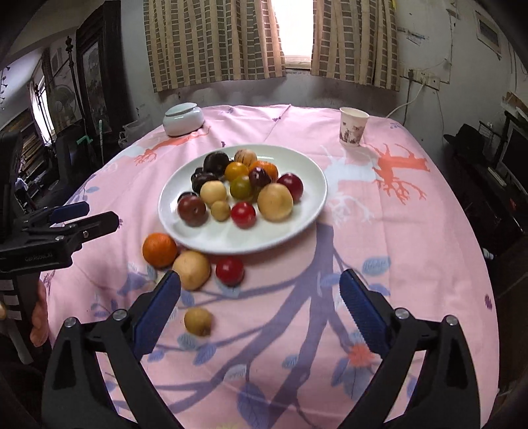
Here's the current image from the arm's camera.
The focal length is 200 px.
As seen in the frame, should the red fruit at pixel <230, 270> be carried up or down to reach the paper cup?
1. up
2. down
1
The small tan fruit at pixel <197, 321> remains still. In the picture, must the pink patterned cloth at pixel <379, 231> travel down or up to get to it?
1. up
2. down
2
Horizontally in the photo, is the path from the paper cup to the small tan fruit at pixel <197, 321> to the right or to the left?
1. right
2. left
2
